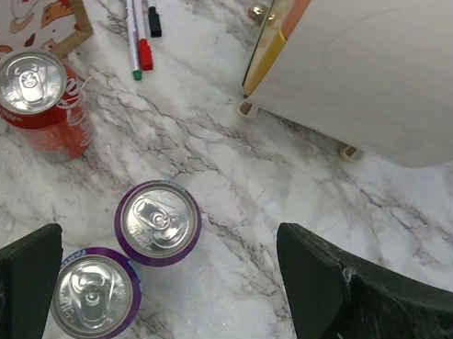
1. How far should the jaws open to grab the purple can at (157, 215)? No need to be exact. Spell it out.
Six centimetres
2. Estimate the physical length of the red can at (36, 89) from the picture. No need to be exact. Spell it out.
Eleven centimetres
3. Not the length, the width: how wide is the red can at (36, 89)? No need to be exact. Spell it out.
Six centimetres
